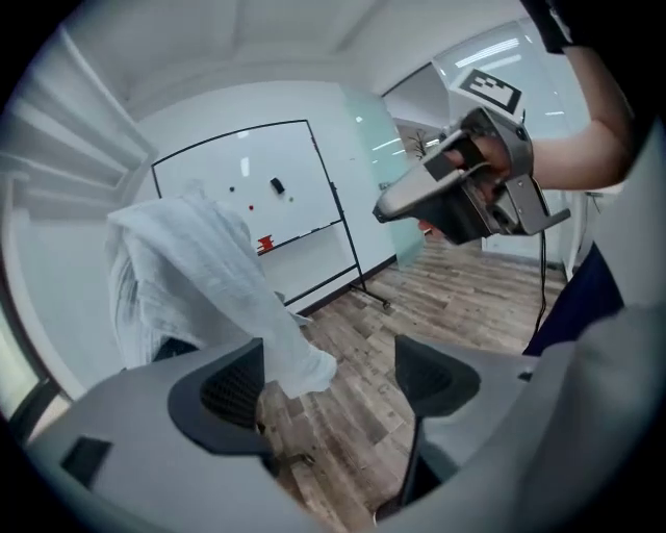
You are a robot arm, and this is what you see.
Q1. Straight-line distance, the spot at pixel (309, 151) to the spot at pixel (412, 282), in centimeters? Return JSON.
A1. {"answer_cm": 159.3}

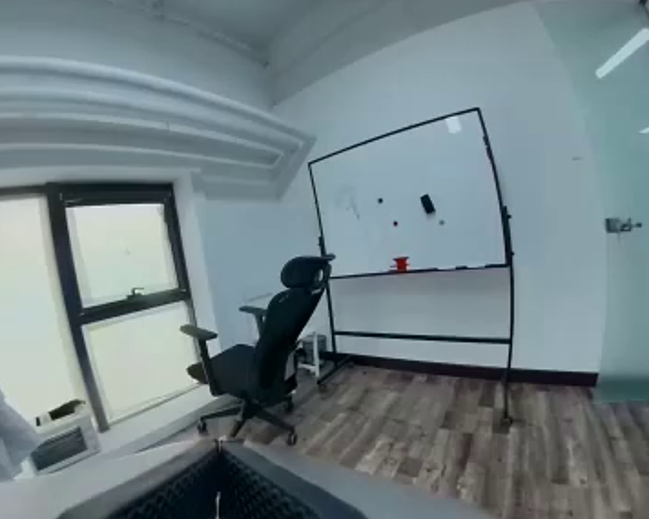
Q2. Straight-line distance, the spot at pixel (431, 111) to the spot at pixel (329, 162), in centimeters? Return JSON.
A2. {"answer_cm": 83.7}

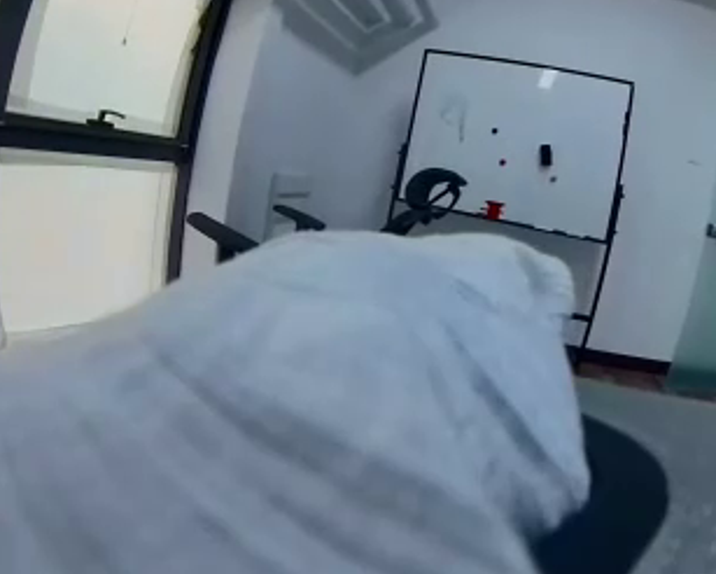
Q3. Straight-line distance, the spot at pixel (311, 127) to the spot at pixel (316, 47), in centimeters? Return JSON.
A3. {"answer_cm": 46.6}

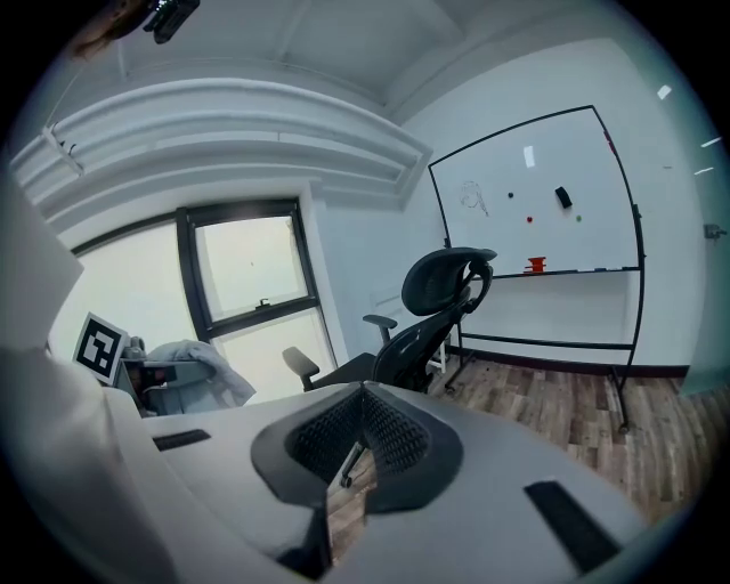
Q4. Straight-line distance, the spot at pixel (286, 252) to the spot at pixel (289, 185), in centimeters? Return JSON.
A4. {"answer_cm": 52.8}

